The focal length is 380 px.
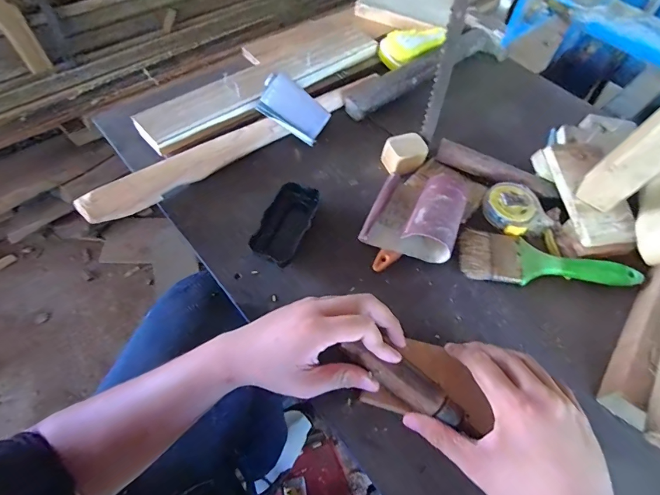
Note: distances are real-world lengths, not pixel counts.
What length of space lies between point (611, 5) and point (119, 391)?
0.54 meters

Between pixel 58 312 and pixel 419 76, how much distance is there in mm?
1203

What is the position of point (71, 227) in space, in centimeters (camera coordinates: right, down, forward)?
(-85.7, -6.5, 125.3)

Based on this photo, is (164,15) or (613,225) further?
(164,15)

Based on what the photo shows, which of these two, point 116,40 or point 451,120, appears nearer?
point 451,120

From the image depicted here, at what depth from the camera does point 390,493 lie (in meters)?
0.32

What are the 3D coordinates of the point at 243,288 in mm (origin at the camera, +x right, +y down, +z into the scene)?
(-96, 45, 418)

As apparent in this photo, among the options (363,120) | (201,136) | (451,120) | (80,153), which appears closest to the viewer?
(201,136)

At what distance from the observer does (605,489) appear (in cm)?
26.2

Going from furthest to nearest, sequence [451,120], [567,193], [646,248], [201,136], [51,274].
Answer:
[51,274] → [451,120] → [201,136] → [567,193] → [646,248]

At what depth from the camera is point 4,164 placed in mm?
1342

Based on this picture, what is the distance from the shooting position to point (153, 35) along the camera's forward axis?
4.250 ft

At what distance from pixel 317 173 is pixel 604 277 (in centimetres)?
36.0

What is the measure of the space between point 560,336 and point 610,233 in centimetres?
13.7

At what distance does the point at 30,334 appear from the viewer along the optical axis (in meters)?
1.10

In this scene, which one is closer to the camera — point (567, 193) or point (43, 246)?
point (567, 193)

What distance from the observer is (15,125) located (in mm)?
1150

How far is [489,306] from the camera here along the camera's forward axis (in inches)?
16.35

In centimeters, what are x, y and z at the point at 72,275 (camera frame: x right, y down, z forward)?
(-81.7, 9.0, 119.7)

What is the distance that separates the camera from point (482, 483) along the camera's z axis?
0.28m

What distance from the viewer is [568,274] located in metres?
0.42

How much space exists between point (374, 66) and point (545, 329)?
1.562 ft

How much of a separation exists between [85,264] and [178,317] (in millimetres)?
921
